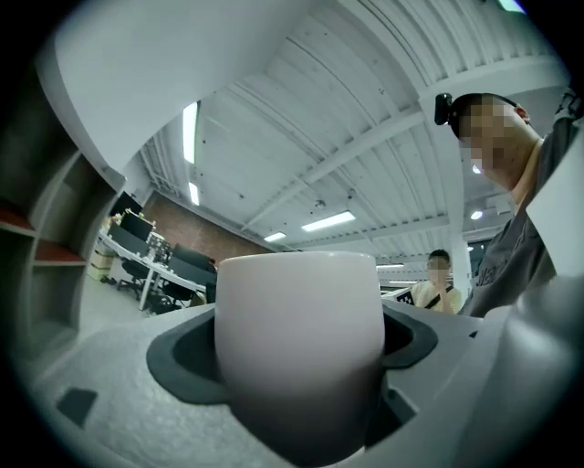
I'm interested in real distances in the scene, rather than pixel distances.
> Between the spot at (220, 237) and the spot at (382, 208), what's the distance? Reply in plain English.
From the spot at (220, 237) to the spot at (382, 208) it is 5.2 m.
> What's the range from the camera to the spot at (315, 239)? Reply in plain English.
From where the picture was taken, the spot at (315, 239) is about 4.5 m away.
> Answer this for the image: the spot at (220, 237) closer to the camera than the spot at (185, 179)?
no
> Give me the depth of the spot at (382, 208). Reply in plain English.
The camera is separated from the spot at (382, 208) by 2.3 m.
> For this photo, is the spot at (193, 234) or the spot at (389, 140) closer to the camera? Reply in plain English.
Of the spot at (193, 234) and the spot at (389, 140), nearest the camera position is the spot at (389, 140).
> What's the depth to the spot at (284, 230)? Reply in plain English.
The estimated depth of the spot at (284, 230) from the camera is 4.5 m.
